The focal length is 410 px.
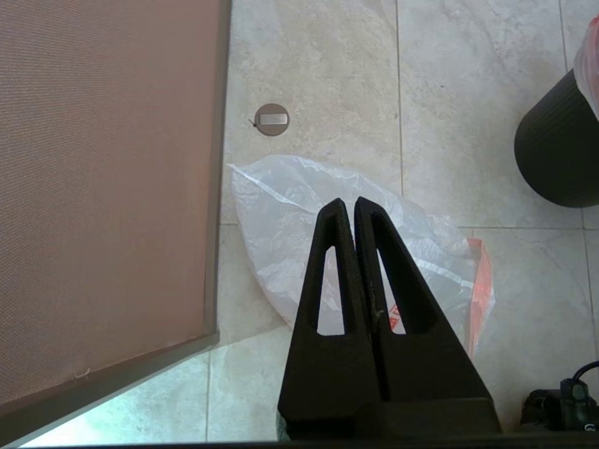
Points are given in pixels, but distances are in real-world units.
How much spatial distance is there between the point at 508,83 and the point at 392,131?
240 millimetres

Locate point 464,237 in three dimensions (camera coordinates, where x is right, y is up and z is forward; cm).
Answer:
(25.2, -2.0, 61.2)

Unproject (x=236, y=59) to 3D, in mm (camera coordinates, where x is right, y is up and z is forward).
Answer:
(-113, 294, 735)

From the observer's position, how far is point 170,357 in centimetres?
46.9

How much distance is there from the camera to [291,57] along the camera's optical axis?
0.737 metres

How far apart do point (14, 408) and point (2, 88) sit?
18.8 cm

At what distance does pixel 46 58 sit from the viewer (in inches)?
10.66

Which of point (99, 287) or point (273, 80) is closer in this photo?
point (99, 287)

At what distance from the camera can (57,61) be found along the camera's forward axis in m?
0.279

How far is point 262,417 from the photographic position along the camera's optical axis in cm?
61.2

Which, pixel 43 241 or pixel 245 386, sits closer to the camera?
pixel 43 241

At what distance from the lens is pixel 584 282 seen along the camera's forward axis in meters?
0.646

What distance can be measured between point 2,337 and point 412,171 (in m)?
0.598

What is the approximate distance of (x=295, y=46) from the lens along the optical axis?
2.437 ft

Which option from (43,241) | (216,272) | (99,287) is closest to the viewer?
(43,241)

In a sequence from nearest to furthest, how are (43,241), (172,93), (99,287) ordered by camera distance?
1. (43,241)
2. (99,287)
3. (172,93)

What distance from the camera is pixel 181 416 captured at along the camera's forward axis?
617 millimetres

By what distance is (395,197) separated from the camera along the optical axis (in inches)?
22.62

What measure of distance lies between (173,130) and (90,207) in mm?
185

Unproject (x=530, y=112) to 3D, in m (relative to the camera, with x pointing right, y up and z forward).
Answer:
(0.368, 0.179, 0.637)

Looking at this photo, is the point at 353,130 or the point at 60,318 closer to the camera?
the point at 60,318

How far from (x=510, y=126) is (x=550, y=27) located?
228 mm

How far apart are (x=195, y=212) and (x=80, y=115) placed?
25.5 cm
